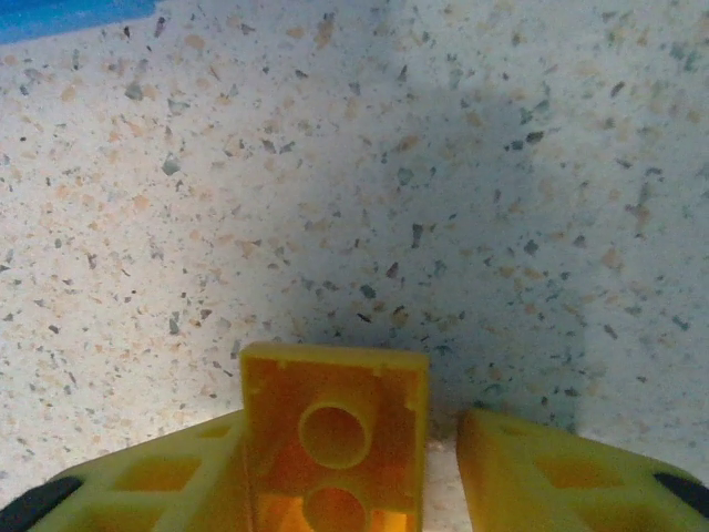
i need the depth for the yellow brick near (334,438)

7.8 centimeters

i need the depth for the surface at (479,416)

8.4 centimeters

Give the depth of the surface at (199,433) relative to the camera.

7.8 centimeters

